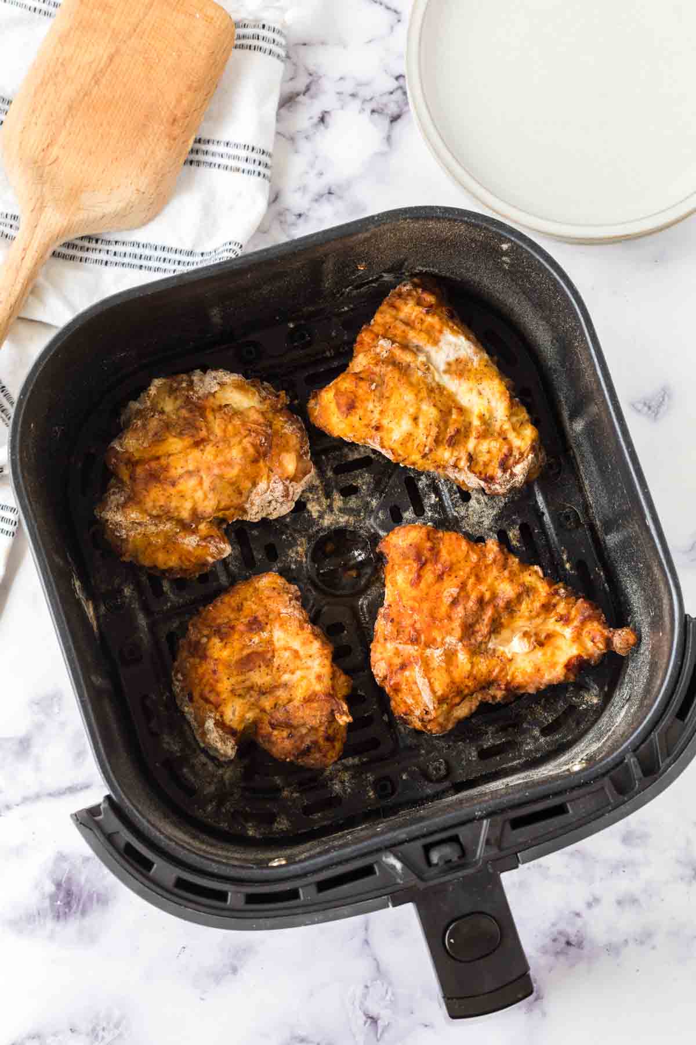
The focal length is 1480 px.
closer one (the basket handle at (474, 944), the perforated basket bottom)	the basket handle
the fried chicken piece at (476, 628) camera depth	26.3 inches
the fried chicken piece at (476, 628) span across	3.1 inches
est. length of the fried chicken piece at (476, 628)	4.6 inches
the basket handle at (474, 944) breadth	1.4 inches
measured distance the basket handle at (474, 944) to the fried chicken piece at (476, 628)	5.6 inches
